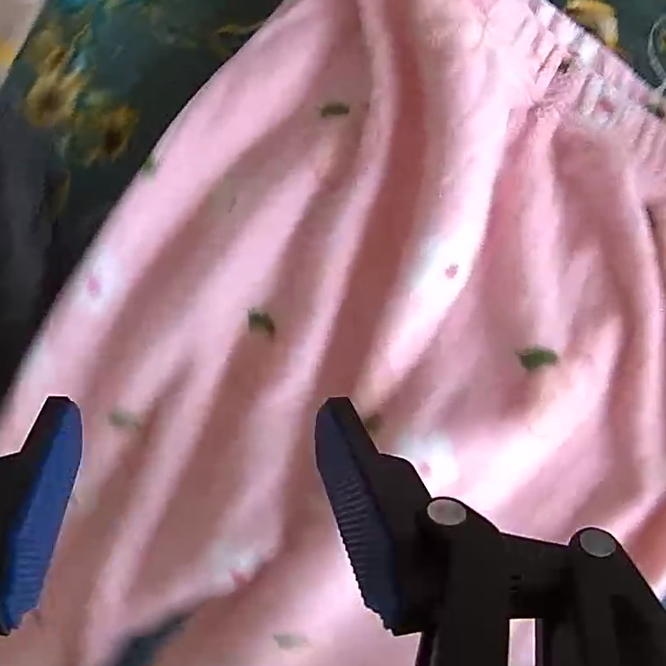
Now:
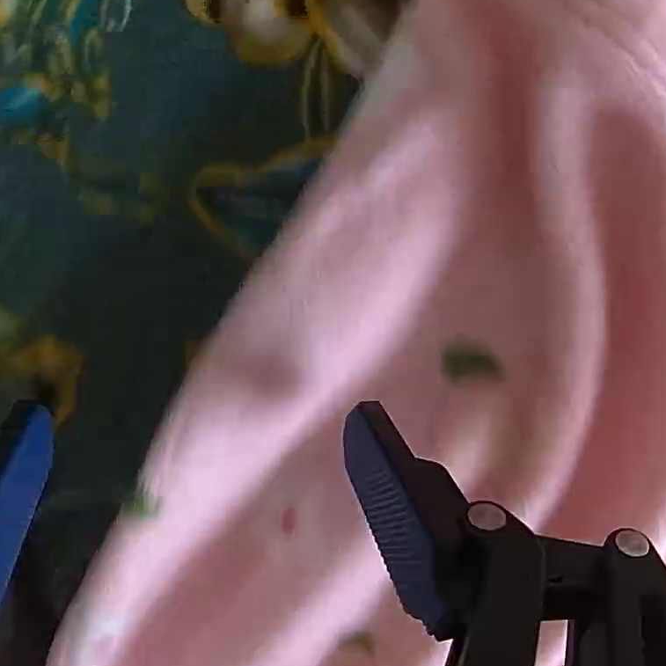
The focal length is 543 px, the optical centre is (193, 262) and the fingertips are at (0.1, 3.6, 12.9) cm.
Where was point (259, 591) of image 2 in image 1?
[207, 250]
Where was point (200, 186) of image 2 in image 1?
[220, 33]
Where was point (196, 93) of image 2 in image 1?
out of view
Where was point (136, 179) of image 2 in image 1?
[188, 28]
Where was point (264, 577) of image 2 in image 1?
[211, 239]
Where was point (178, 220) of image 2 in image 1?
[205, 48]
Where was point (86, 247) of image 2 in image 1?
[155, 60]
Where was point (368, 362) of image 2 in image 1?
[282, 103]
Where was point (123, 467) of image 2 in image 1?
[143, 153]
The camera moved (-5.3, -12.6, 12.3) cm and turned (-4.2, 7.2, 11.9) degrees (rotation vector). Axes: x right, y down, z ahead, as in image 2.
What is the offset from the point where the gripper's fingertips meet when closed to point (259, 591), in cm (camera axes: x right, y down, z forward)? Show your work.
In image 1: (207, 250)
Lens distortion: too large to triangulate
Depth by eye ≈ 14.8 cm
Right of the camera ≈ 2.1 cm
Down from the camera ≈ 10.4 cm
Offset = (right, down, depth) − fingertips = (2.1, 10.4, 14.8) − (0.1, 3.6, 12.9) = (2.0, 6.8, 1.9) cm
Between the fingers? no
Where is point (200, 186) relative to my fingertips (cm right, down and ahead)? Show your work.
In image 1: (220, 33)
Lens distortion: too large to triangulate
Depth by eye ≈ 15.8 cm
Right of the camera = (x − centre x) × depth ÷ focal length = (200 − 193) × 15.8 ÷ 543 = 0.2 cm
Down from the camera = (y − centre y) × depth ÷ focal length = (186 − 262) × 15.8 ÷ 543 = -2.2 cm
Offset = (right, down, depth) − fingertips = (0.2, -2.2, 15.8) − (0.1, 3.6, 12.9) = (0.1, -5.8, 2.9) cm
Between the fingers? no
